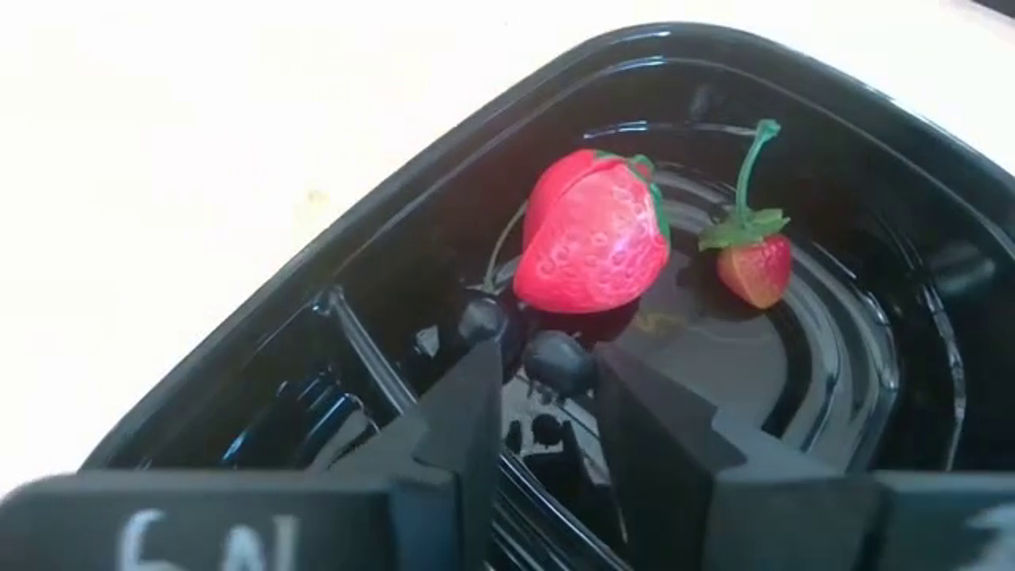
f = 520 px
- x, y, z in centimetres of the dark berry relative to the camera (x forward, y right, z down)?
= [13.0, 1.4, 2.1]
